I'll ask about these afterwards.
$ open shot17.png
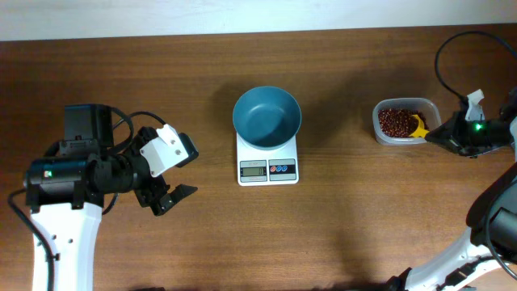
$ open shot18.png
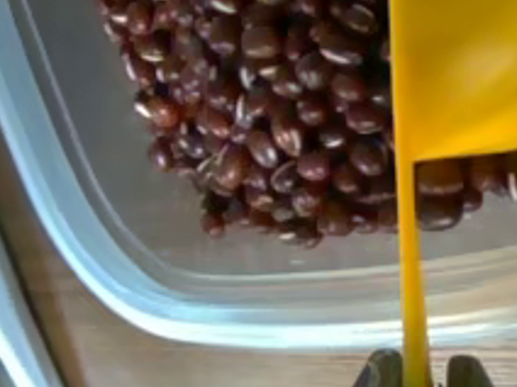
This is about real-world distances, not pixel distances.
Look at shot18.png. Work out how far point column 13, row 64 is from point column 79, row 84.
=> About 14mm
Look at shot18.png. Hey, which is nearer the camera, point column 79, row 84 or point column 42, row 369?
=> Point column 79, row 84
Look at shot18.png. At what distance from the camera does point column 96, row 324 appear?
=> About 358mm
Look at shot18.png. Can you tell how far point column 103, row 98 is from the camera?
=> About 186mm
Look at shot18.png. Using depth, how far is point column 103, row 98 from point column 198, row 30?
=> About 33mm
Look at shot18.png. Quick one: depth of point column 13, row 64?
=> About 179mm
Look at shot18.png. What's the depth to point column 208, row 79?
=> About 166mm
